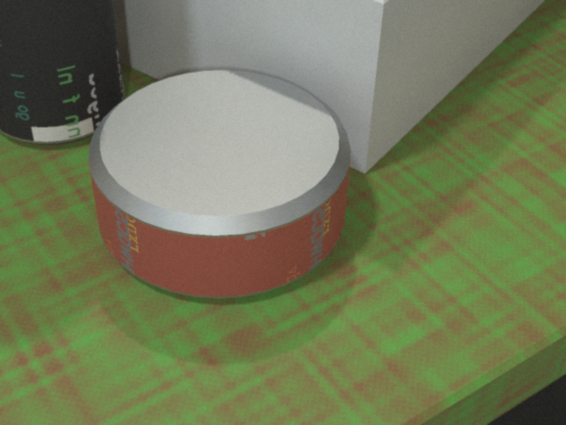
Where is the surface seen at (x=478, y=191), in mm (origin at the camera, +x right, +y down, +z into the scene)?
(71, -8, 325)

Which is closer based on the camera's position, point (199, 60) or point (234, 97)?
point (234, 97)

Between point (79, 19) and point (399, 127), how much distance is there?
124 mm

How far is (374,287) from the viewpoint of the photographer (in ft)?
0.946

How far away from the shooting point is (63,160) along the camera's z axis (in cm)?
33.2

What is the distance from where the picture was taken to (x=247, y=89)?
0.308 m

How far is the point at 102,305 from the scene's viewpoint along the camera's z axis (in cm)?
27.9

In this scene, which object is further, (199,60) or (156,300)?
(199,60)

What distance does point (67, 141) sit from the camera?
33.4 cm

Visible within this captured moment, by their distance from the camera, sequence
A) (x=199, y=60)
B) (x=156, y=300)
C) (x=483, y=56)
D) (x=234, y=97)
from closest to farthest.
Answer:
(x=156, y=300) < (x=234, y=97) < (x=199, y=60) < (x=483, y=56)

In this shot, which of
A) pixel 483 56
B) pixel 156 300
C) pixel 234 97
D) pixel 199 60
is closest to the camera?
pixel 156 300

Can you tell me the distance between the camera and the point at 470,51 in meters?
0.371

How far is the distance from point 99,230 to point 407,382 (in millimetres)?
117

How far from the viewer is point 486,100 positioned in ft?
1.208

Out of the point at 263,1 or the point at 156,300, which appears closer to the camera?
the point at 156,300

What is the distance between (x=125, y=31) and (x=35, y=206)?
0.094m

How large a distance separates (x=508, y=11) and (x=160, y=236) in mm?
210

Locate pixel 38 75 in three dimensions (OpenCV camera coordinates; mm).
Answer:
(-86, -48, 313)

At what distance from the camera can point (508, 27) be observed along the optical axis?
0.401 metres

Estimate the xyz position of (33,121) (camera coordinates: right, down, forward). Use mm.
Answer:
(-92, -33, 327)

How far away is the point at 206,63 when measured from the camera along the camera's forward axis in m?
0.349

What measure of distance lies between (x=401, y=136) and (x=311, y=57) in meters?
0.053

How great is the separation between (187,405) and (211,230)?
1.98 inches
